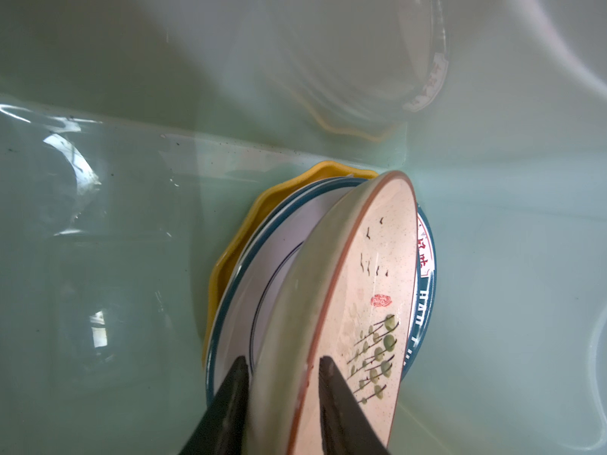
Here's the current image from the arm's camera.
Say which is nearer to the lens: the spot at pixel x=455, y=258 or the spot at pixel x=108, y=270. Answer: The spot at pixel x=108, y=270.
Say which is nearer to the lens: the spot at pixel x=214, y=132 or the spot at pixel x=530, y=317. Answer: The spot at pixel x=214, y=132.
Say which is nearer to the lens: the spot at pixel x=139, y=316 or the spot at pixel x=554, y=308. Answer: The spot at pixel x=139, y=316.
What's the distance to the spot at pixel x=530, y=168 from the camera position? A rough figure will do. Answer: About 0.18m.
